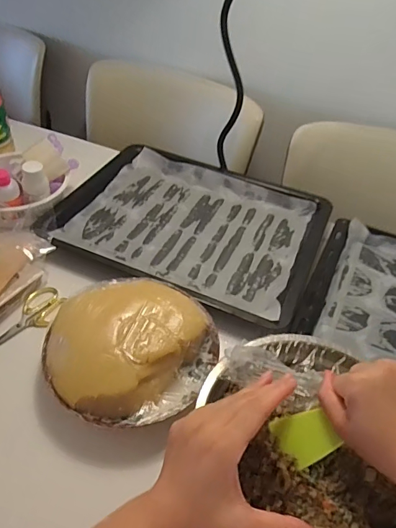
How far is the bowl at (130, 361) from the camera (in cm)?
47.9
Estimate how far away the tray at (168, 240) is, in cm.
67.3
